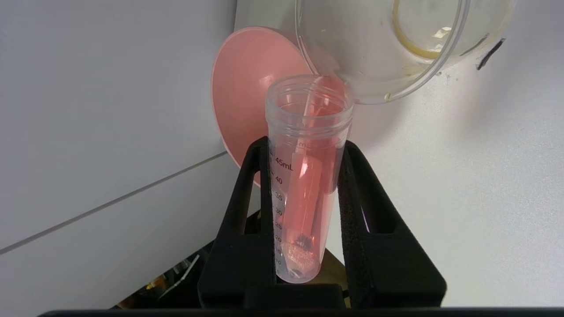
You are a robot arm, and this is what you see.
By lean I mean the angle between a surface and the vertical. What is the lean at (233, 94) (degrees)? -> 27
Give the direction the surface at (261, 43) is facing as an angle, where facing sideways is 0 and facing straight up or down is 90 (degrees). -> 21
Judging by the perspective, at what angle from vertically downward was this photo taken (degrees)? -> 52
